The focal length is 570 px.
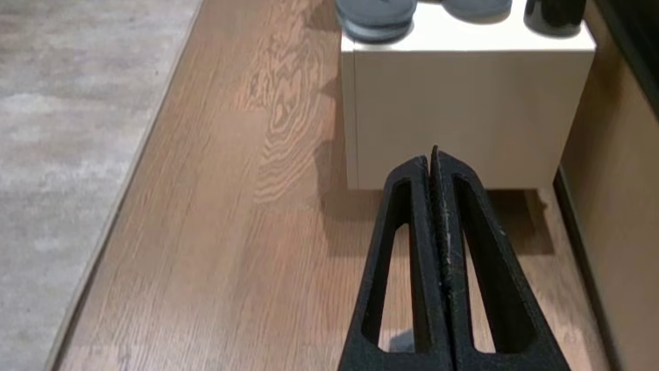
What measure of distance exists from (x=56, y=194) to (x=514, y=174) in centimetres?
92.7

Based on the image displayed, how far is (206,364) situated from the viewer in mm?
939

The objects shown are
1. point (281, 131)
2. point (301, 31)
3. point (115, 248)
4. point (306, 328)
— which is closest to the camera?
point (306, 328)

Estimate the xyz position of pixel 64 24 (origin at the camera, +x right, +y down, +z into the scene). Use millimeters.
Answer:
(-756, -463, 1695)

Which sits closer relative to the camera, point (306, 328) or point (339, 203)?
point (306, 328)

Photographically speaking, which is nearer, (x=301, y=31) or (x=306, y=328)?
(x=306, y=328)

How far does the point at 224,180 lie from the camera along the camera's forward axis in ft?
4.055

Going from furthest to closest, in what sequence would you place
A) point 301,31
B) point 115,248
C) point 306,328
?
point 301,31, point 115,248, point 306,328

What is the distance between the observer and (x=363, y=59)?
843 millimetres

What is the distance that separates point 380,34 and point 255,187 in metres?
0.505

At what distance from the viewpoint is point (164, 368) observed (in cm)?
94.0

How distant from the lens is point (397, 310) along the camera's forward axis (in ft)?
3.276

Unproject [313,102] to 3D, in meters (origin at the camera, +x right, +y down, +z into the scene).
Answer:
(-0.038, -0.209, 1.416)

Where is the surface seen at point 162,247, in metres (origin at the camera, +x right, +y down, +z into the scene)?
(-0.319, 0.119, 1.118)

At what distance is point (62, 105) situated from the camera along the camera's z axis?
1.431 m

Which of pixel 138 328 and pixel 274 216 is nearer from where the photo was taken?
pixel 138 328

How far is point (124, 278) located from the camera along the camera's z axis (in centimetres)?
107.3

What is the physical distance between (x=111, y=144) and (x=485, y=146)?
845mm

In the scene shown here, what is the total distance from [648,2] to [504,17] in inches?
8.41

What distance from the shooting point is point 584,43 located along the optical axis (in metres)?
0.830

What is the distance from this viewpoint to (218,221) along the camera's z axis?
1157mm

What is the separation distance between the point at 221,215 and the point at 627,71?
792 mm

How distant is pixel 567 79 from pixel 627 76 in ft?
0.291
